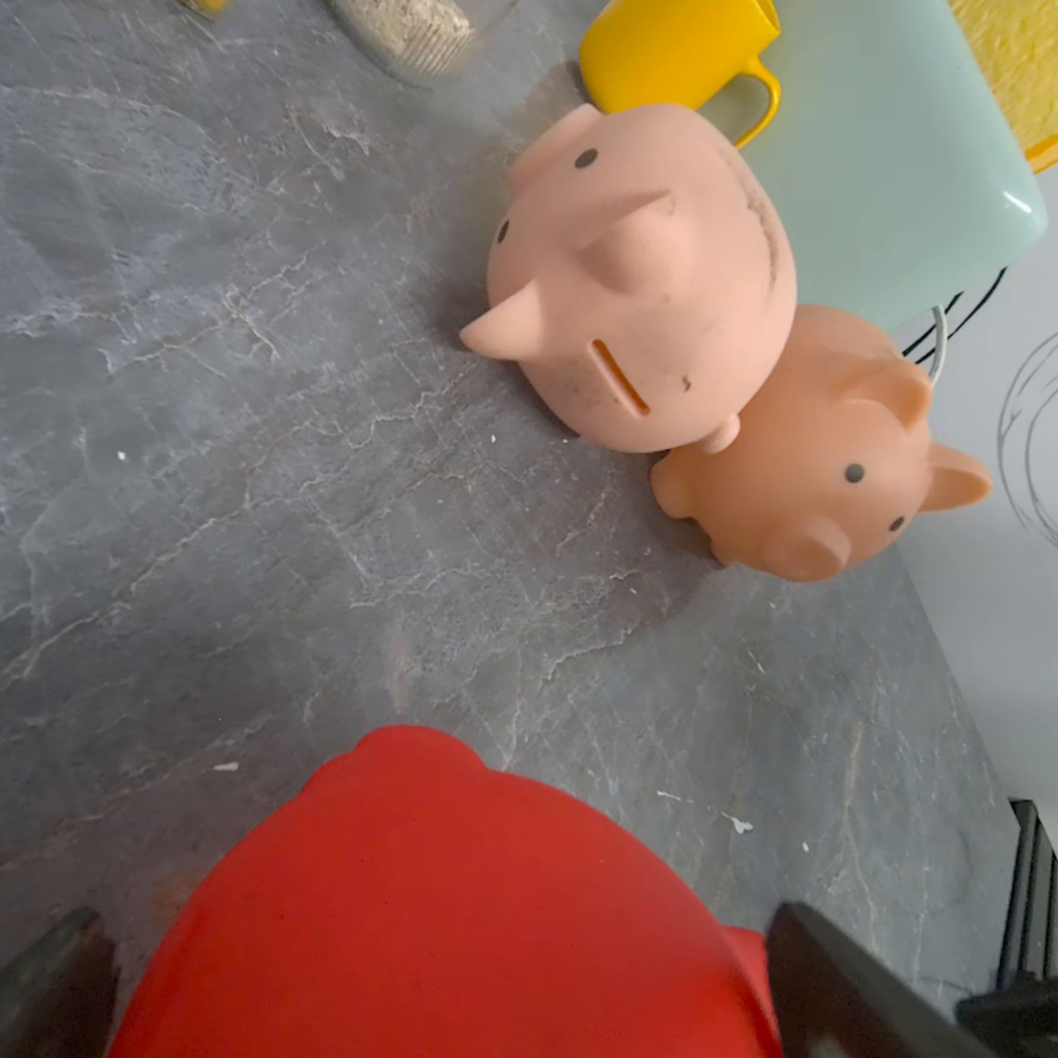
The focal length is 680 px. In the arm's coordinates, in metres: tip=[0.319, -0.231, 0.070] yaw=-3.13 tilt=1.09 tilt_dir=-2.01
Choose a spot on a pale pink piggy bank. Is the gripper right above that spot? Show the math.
Pale pink piggy bank: pixel (635, 273)
Going straight down, the gripper lands at: (228, 911)
Offset right in the image ~ 0.076 m
Offset up in the image ~ 0.162 m
Image right, in the arm's axes = (cos(yaw), sin(yaw)) = (cos(-3.13), sin(-3.13)) = (-1.000, -0.012)
Image up, in the arm's axes = (-sin(yaw), cos(yaw)) = (0.012, -1.000)
Move = offset right * image right + offset up * image up = 0.076 * (-1.000, -0.012) + 0.162 * (0.012, -1.000) = (-0.074, -0.163) m
New position = tip + move = (0.319, -0.231) + (-0.074, -0.163) = (0.245, -0.394) m
Length of the move = sqrt((-0.074)**2 + (-0.163)**2) = 0.179 m
Lined up (within 0.02 m)? 0.179 >= 0.02, so no
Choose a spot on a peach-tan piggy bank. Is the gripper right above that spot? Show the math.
Peach-tan piggy bank: pixel (814, 462)
Going straight down, the gripper lands at: (228, 911)
Offset right in the image ~ 0.190 m
Offset up in the image ~ 0.144 m
Image right, in the arm's axes = (cos(yaw), sin(yaw)) = (cos(-3.13), sin(-3.13)) = (-1.000, -0.012)
Image up, in the arm's axes = (-sin(yaw), cos(yaw)) = (0.012, -1.000)
Move = offset right * image right + offset up * image up = 0.190 * (-1.000, -0.012) + 0.144 * (0.012, -1.000) = (-0.188, -0.146) m
New position = tip + move = (0.319, -0.231) + (-0.188, -0.146) = (0.131, -0.377) m
Length of the move = sqrt((-0.188)**2 + (-0.146)**2) = 0.238 m
Lined up (within 0.02 m)? 0.238 >= 0.02, so no
